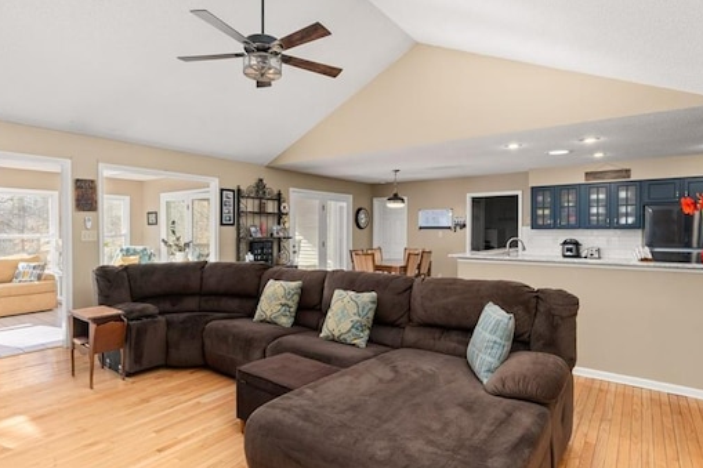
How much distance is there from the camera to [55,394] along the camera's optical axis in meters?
3.30

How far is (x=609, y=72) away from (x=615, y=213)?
331 cm

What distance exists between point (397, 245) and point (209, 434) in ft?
23.1

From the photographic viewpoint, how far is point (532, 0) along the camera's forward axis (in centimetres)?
258

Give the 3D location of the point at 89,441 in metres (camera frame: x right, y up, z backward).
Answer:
(-1.67, -1.31, -2.58)

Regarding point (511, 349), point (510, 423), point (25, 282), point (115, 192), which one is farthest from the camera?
point (115, 192)

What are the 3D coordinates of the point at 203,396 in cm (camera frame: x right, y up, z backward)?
(-119, -131, -330)

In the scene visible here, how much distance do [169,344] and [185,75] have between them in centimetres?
272

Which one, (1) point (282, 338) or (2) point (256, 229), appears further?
(2) point (256, 229)

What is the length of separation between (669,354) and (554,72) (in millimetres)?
2681

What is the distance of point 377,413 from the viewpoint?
195 centimetres

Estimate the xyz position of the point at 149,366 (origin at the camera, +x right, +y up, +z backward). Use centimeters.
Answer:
(-188, -123, -380)

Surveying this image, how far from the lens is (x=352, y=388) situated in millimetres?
2233

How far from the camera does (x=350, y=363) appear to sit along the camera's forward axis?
2.92 meters

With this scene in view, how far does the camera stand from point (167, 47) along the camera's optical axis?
3.80 metres

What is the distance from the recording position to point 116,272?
13.6 feet

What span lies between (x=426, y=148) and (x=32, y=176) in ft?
23.0

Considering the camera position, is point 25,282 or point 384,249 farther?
point 384,249

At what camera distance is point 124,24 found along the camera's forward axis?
3.39 meters

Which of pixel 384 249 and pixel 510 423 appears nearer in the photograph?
pixel 510 423

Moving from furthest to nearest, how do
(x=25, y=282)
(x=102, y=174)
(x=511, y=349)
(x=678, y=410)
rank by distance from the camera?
(x=25, y=282), (x=102, y=174), (x=678, y=410), (x=511, y=349)

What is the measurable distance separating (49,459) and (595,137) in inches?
216

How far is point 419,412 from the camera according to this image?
197 centimetres
